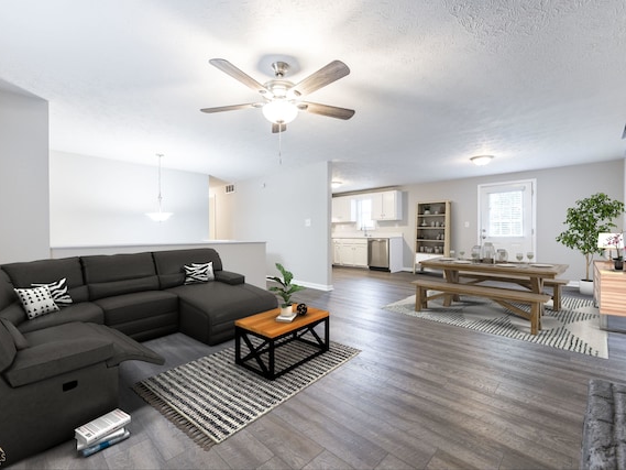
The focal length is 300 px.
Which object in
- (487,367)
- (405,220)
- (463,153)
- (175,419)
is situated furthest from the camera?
(405,220)

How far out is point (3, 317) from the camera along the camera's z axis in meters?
2.16

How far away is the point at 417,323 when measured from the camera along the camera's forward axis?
3625 mm

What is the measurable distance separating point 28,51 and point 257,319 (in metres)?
2.70

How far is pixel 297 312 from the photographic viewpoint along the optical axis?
2.69 metres

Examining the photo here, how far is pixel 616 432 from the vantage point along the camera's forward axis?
1.69 meters

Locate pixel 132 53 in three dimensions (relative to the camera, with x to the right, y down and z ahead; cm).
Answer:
(-133, -134, 216)

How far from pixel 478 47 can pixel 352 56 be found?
86 cm

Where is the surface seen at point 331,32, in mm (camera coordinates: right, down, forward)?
(118, -1316, 1924)

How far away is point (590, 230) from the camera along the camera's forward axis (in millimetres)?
5031

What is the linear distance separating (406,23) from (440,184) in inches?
248

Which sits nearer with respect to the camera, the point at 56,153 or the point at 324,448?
the point at 324,448

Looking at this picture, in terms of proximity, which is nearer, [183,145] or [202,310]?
[202,310]

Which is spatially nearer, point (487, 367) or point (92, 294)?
point (487, 367)

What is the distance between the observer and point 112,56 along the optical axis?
7.25ft

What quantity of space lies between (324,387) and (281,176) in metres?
4.99

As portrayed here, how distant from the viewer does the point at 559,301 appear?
13.6 ft

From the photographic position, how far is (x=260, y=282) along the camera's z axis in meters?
5.55

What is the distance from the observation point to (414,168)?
607cm

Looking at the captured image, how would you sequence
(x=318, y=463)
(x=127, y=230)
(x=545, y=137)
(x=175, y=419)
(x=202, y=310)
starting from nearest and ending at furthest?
(x=318, y=463), (x=175, y=419), (x=202, y=310), (x=545, y=137), (x=127, y=230)

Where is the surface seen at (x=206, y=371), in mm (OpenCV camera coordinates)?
(-865, 1100, 2372)

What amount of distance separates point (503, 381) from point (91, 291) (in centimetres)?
390

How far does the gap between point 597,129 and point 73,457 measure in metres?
5.80
